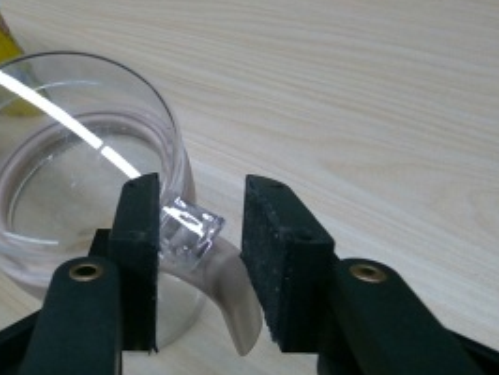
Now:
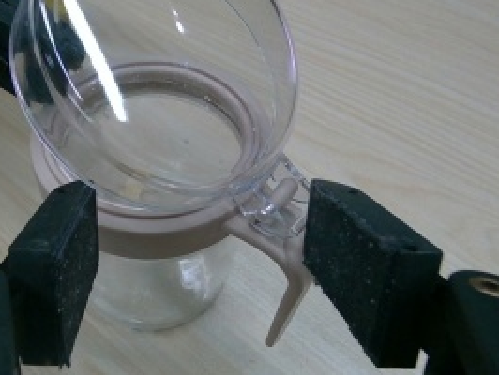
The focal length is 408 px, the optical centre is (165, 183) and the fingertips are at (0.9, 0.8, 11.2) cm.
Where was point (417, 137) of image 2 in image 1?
[390, 110]
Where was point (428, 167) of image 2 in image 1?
[404, 140]
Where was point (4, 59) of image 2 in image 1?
out of view
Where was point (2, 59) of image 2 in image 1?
out of view
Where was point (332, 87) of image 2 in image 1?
[298, 75]
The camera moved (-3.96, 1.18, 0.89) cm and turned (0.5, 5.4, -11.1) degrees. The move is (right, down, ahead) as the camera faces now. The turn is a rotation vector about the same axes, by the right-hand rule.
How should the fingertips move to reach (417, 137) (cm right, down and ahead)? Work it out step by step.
Match in image 1: (390, 110)
Lens distortion: small
With the camera's turn undone = (390, 110) rotated by (-0.5, -5.4, 11.1) degrees = (351, 156)
Parallax in x = 351 - 417 = -66 px
Pixels from centre = 351 - 165 = 186 px
Depth = (focal length * move right - pixels from centre * move ahead) / parallax = (408 * (-3.96) - 186 * 0.89) / (-66) = (-1615.68 - 165.54) / (-66) = -1781.22 / (-66) = 27.0 cm
Right of the camera ≈ 16.8 cm
Down from the camera ≈ -3.0 cm
From the fingertips = (right, down, depth) - fingertips = (16.8, -3.0, 27.0) - (0.9, 0.8, 11.2) = (15.9, -3.8, 15.8) cm
Between the fingers? no
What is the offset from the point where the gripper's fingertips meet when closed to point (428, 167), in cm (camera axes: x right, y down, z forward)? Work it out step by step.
Match in image 1: (404, 140)
Lens distortion: small
With the camera's turn undone = (404, 140) rotated by (-0.5, -5.4, 11.1) degrees = (358, 186)
Parallax in x = 358 - 428 = -70 px
Pixels from centre = 358 - 165 = 193 px
Depth = (focal length * move right - pixels from centre * move ahead) / parallax = (408 * (-3.96) - 193 * 0.89) / (-70) = (-1615.68 - 171.77) / (-70) = -1787.45 / (-70) = 25.5 cm
Right of the camera ≈ 16.6 cm
Down from the camera ≈ -1.0 cm
From the fingertips = (right, down, depth) - fingertips = (16.6, -1.0, 25.5) - (0.9, 0.8, 11.2) = (15.7, -1.8, 14.3) cm
Between the fingers? no
